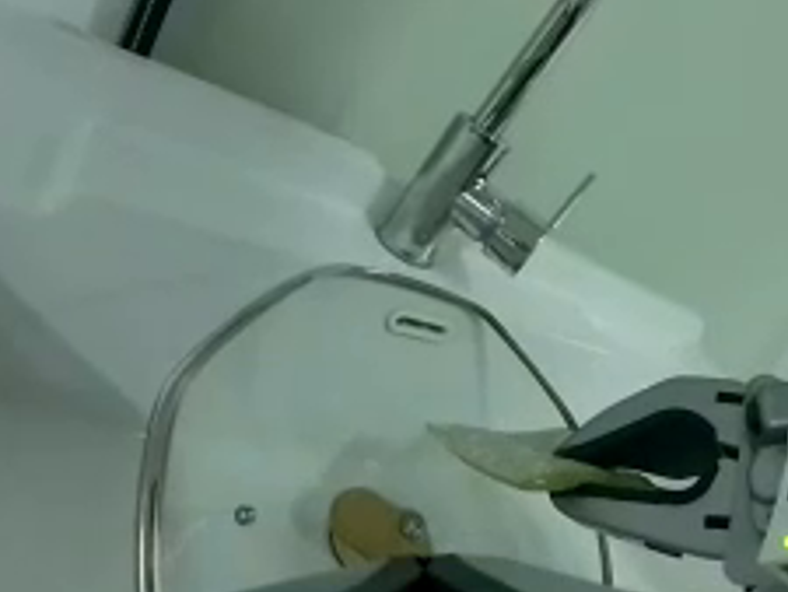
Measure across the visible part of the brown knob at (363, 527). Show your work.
Real span: about 5.8 cm
Edges: (327, 527), (425, 527)
Apparent span = 425 - 327 = 98 px
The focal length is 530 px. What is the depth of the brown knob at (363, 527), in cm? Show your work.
Distance from the camera = focal length * real span / apparent span = 530 * 5.8 / 98 = 31.4 cm
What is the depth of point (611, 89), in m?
0.603
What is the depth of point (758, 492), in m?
0.205
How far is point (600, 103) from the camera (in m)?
0.609
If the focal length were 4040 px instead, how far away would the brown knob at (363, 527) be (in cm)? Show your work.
Distance from the camera = focal length * real span / apparent span = 4040 * 5.8 / 98 = 239.1 cm
